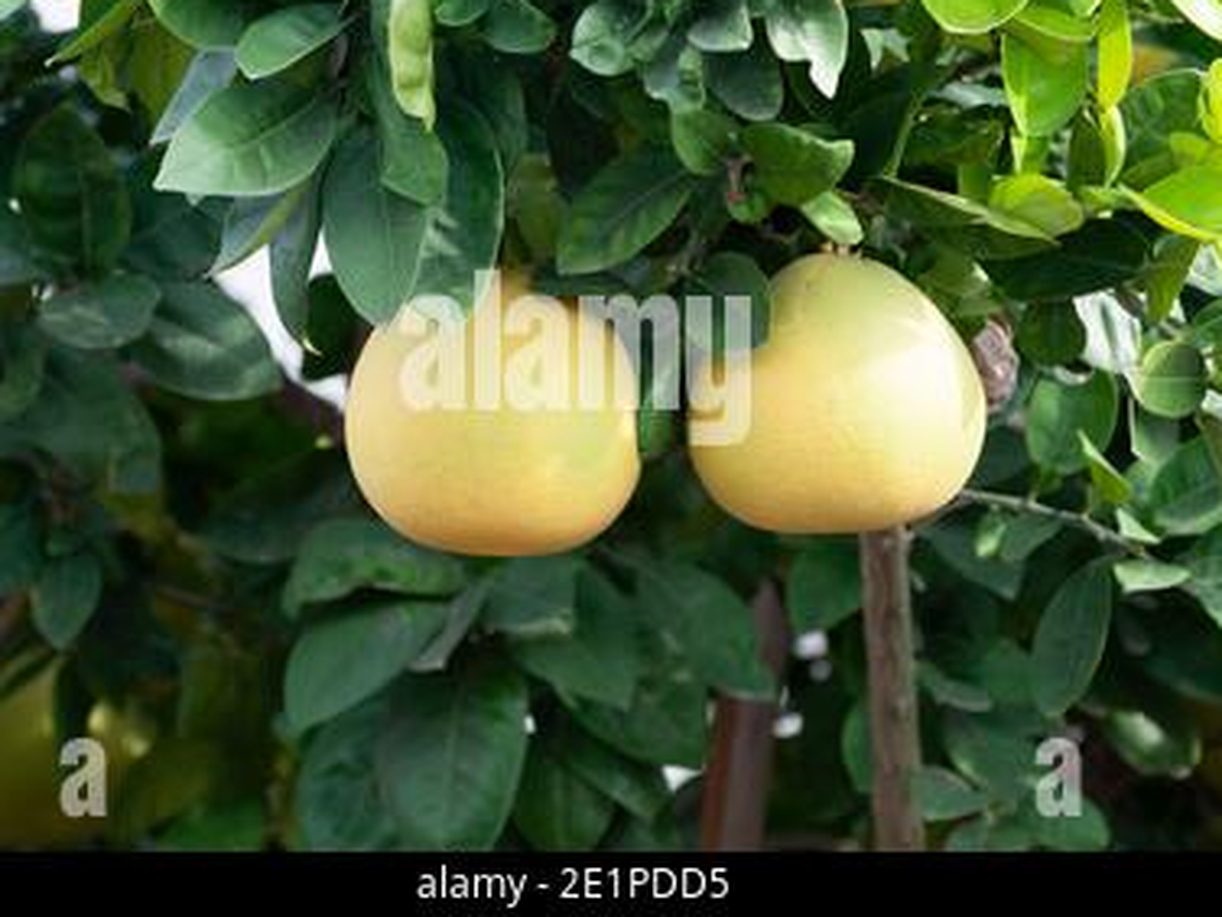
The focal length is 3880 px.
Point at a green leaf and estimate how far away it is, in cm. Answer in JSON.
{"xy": [466, 209], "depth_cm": 196.6}
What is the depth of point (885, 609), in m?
2.48
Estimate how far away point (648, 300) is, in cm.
208.5
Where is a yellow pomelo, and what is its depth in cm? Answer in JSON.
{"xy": [846, 408], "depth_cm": 202.6}
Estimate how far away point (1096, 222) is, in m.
2.09
